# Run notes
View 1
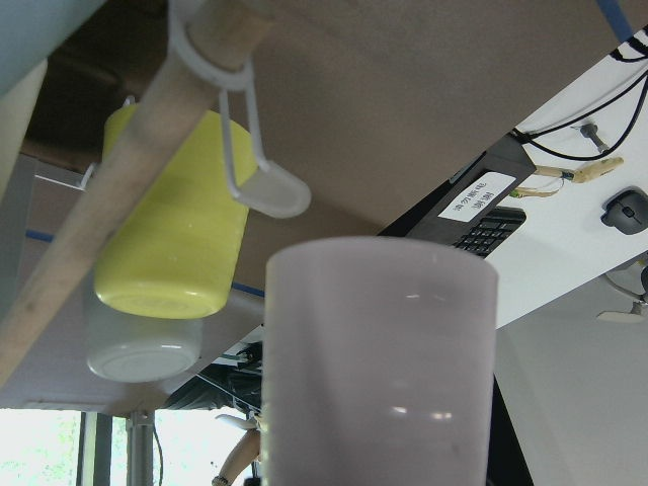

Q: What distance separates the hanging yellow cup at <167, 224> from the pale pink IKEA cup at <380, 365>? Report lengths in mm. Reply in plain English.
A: About 116 mm, straight-line.
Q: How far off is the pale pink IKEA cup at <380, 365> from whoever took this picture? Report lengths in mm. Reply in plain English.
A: It's about 112 mm away.
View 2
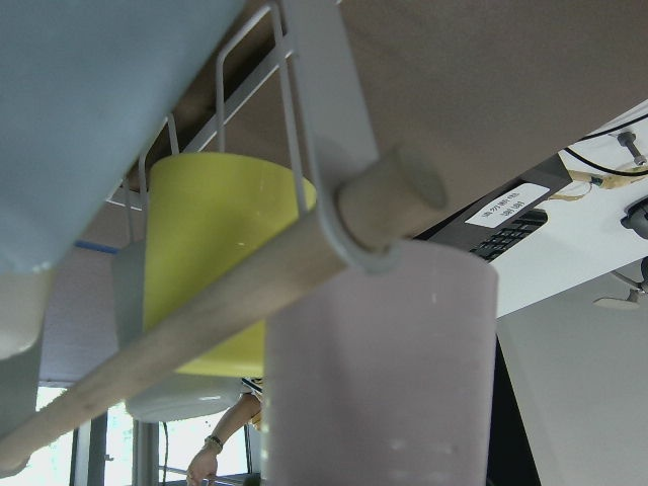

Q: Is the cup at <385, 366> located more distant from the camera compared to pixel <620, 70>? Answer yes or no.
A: no
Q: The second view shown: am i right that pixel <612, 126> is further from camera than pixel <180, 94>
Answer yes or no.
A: yes
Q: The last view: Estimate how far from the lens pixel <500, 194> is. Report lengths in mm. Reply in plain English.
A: 487 mm or so.
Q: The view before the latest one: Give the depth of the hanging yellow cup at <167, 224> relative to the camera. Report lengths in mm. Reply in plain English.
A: Close to 190 mm.
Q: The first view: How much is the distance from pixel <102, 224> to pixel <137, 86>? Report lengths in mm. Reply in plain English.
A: ~192 mm
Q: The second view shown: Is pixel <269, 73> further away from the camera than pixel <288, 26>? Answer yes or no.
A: yes
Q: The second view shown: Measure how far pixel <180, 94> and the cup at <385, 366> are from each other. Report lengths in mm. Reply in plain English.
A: About 79 mm apart.
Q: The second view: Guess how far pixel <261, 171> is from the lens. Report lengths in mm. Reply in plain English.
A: That's 181 mm.
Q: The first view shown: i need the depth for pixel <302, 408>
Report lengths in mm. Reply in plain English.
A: Depth: 117 mm.
